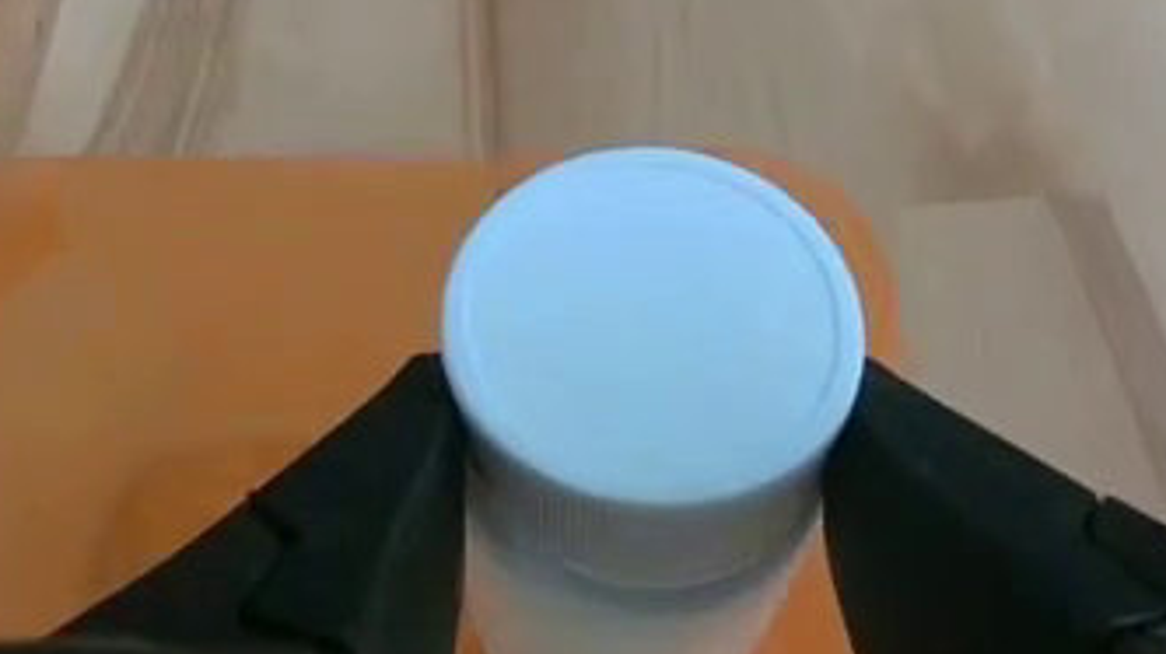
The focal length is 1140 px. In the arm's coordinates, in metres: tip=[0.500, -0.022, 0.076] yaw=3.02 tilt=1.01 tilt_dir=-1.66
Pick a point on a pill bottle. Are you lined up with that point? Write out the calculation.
Pill bottle: pixel (649, 424)
Spot straight below the gripper: (664, 425)
Offset right in the image ≈ -0.003 m
Offset up in the image ≈ -0.010 m
Image right, in the arm's axes = (cos(yaw), sin(yaw)) = (cos(3.02), sin(3.02)) = (-0.993, 0.121)
Image up, in the arm's axes = (-sin(yaw), cos(yaw)) = (-0.121, -0.993)
Move = offset right × image right + offset up × image up = -0.003 × (-0.993, 0.121) + (-0.010) × (-0.121, -0.993) = (0.004, 0.010) m
Goal = tip + move = (0.500, -0.022) + (0.004, 0.010) = (0.504, -0.012) m
Length of the move = √(0.004² + 0.010²) = 0.011 m
Lined up (within 0.02 m)? 0.011 < 0.02, so yes
